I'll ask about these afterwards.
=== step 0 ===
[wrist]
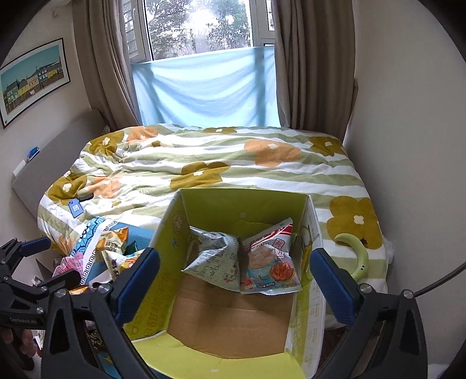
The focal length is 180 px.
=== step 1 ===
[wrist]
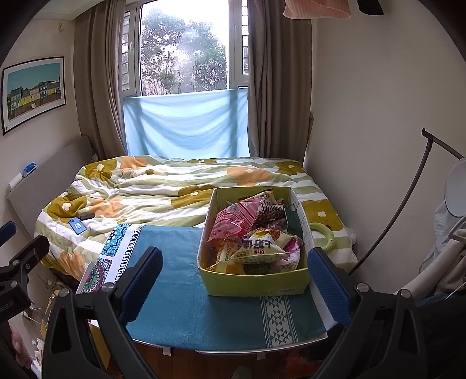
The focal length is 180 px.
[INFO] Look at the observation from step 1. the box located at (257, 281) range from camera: 33 cm
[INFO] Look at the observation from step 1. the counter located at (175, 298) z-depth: 38 cm
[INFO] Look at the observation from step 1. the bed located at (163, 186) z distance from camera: 111 cm
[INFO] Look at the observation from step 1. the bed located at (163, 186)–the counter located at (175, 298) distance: 86 cm
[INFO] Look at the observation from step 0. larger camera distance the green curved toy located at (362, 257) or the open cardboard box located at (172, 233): The green curved toy
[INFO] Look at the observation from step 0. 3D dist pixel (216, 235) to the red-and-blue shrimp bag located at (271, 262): 11 cm
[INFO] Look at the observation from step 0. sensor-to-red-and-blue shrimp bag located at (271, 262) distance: 27 cm
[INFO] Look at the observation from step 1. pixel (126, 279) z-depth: 8 cm
